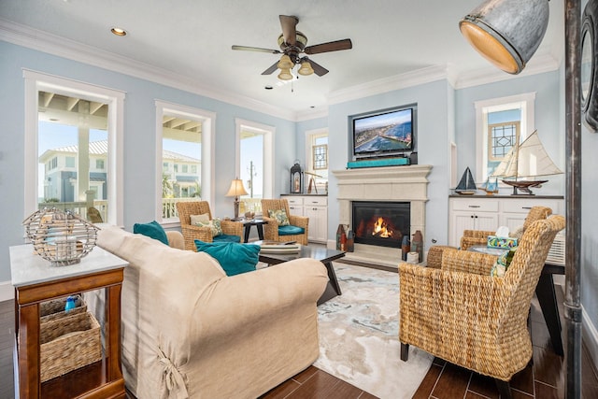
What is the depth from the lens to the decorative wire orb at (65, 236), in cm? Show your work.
Edge pixels: (25, 230), (98, 230)
Physical size across the view ≈ 35.5 cm
Apparent size = 98 - 25 = 73 px
Focal length ≈ 290 px
Distance = focal length × physical size / apparent size = 290 × 35.5 / 73 = 141.0 cm
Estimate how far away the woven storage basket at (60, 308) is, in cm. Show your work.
Edge pixels: (39, 313), (85, 302)
Physical size across the view ≈ 29.4 cm
Apparent size = √((85 - 39)² + (313 - 302)²) = 47 px
Distance = focal length × physical size / apparent size = 290 × 29.4 / 47 = 181.4 cm
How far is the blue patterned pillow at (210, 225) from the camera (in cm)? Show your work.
Edge pixels: (196, 225), (220, 221)
Physical size across the view ≈ 35.4 cm
Apparent size = √((220 - 196)² + (225 - 221)²) = 24 px
Distance = focal length × physical size / apparent size = 290 × 35.4 / 24 = 427.8 cm
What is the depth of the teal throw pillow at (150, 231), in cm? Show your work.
Edge pixels: (132, 226), (168, 239)
Physical size across the view ≈ 29.9 cm
Apparent size = √((168 - 132)² + (239 - 226)²) = 38 px
Distance = focal length × physical size / apparent size = 290 × 29.9 / 38 = 228.2 cm
